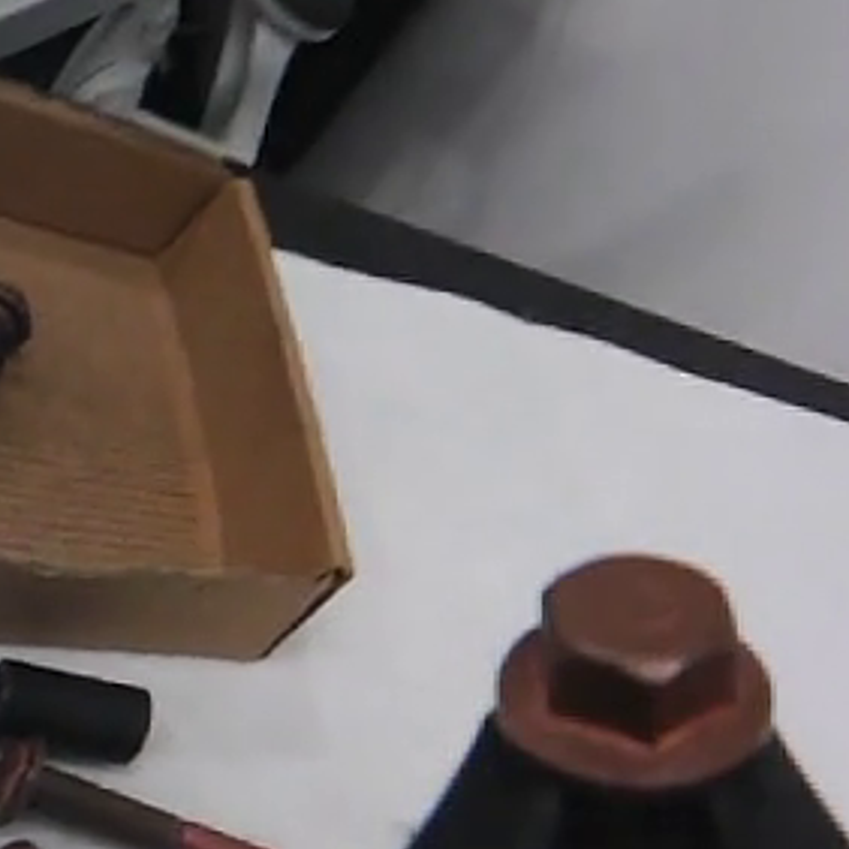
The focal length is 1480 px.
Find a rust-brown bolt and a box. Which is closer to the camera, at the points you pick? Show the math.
Rust-brown bolt: pixel (639, 693), depth ~ 10.1 cm
Box: pixel (136, 492), depth ~ 40.4 cm
Comparison: 10.1 < 40.4
Answer: rust-brown bolt
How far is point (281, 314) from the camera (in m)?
0.43
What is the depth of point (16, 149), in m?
0.42
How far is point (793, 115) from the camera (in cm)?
107.0
